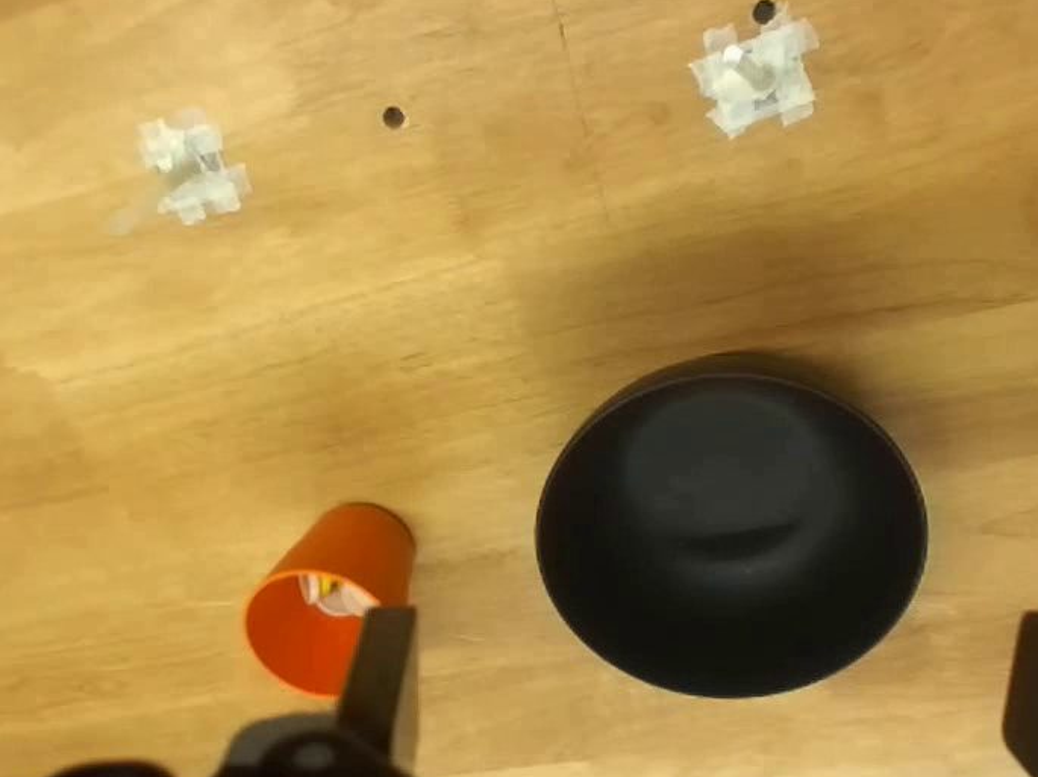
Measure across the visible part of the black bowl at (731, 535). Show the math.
Physical span ≈ 17.0 cm
Edges: (576, 432), (886, 636)
Span in pixels = √((886 - 576)² + (636 - 432)²) = 371 px
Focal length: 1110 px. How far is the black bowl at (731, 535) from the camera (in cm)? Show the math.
Depth = focal length · physical span / span in pixels = 1110 · 17.0 / 371 = 50.9 cm
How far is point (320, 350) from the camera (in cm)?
54.9
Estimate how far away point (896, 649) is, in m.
0.58
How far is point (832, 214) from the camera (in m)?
0.48
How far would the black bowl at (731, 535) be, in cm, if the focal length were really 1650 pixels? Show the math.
Depth = focal length · physical span / span in pixels = 1650 · 17.0 / 371 = 75.6 cm
